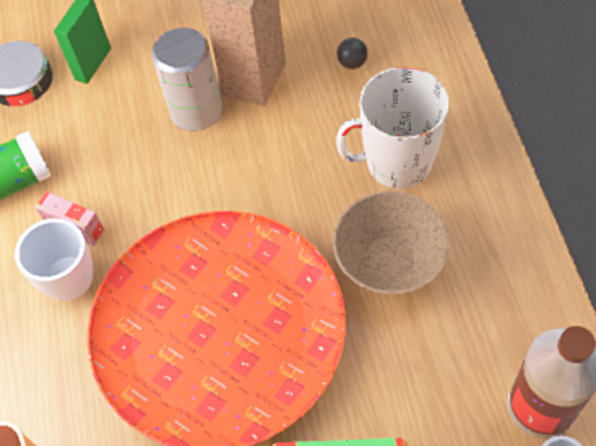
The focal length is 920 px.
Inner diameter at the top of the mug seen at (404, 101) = 9.2cm
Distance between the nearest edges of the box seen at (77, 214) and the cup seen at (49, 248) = 1.0cm
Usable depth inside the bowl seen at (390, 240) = 4.4cm
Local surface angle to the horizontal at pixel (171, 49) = 0 deg
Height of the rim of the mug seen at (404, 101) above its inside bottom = 11.6cm
